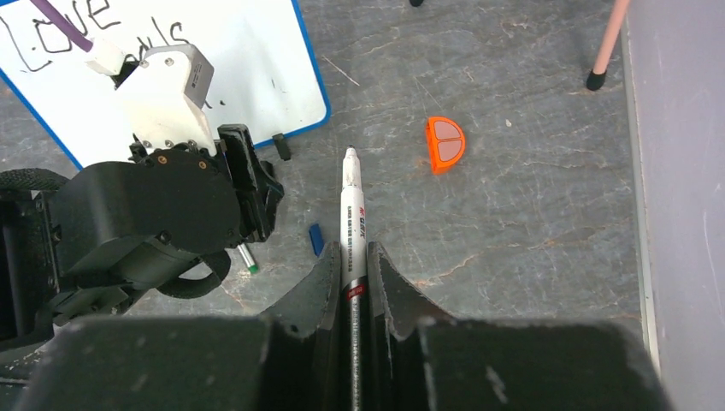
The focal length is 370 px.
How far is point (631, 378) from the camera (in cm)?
3.1
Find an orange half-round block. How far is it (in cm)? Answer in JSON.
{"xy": [444, 133], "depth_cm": 43.9}
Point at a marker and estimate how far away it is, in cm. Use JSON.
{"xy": [353, 241], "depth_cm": 13.3}
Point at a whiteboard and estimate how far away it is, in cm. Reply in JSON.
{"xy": [248, 33], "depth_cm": 38.5}
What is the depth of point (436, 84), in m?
0.487
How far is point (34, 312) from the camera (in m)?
0.173
